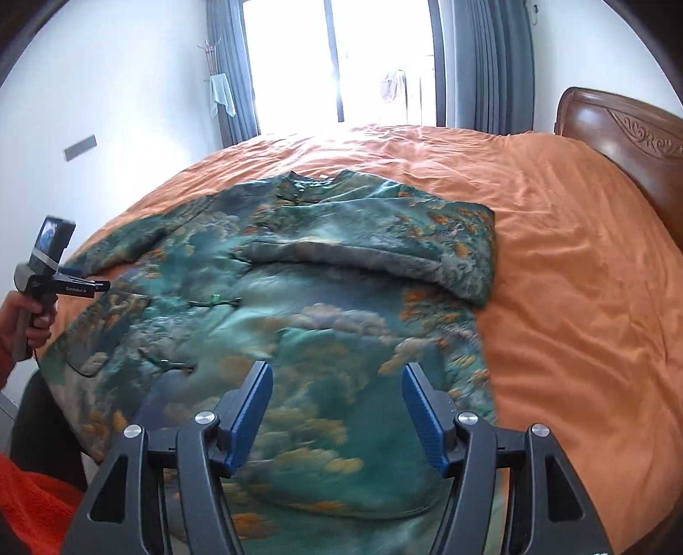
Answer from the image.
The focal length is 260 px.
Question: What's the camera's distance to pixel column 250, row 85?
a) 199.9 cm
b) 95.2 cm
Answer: a) 199.9 cm

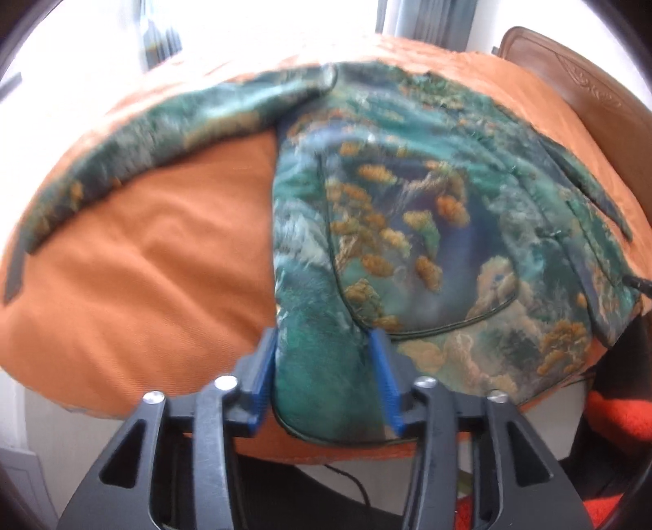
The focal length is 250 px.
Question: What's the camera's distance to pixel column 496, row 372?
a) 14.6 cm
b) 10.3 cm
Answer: b) 10.3 cm

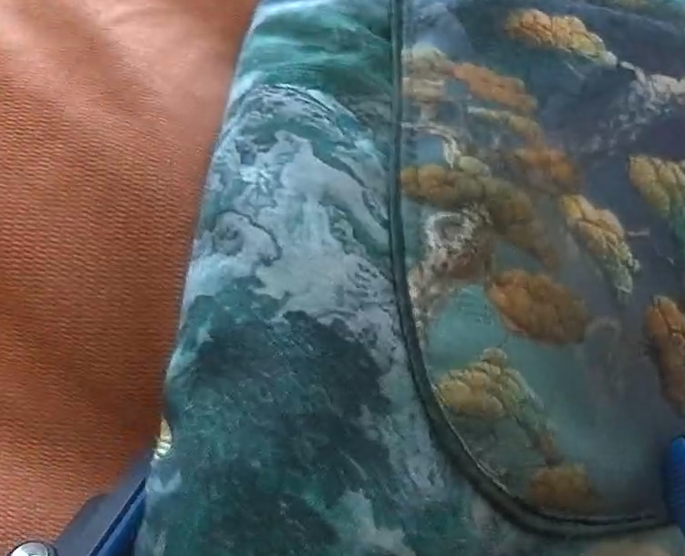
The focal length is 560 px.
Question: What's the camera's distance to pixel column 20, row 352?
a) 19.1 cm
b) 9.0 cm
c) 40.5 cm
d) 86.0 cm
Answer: b) 9.0 cm

